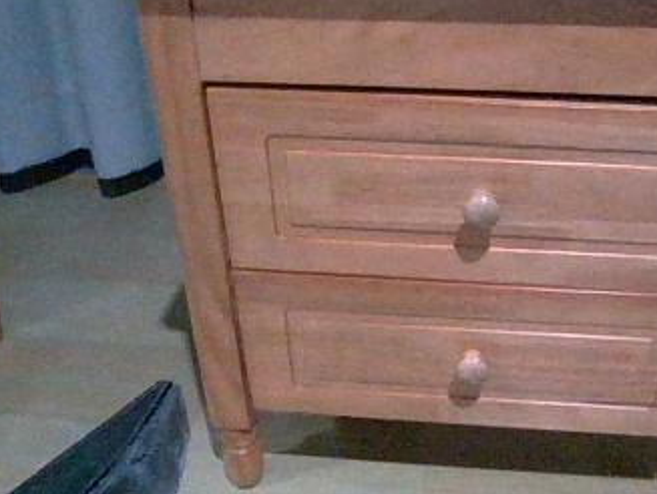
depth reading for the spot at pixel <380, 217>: 52 cm.
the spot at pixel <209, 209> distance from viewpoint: 54 cm.
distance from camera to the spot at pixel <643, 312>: 52 cm.
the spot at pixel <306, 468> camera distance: 75 cm.
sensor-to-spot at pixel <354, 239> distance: 53 cm.
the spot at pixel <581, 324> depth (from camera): 54 cm.
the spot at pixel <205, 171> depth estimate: 53 cm.
